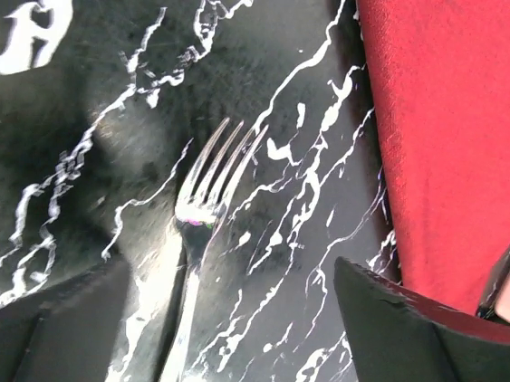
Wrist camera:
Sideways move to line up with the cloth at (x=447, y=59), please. right by 4.8 in
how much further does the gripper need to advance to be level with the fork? 1.2 in
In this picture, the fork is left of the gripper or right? left
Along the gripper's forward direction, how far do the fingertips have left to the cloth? 4.7 in
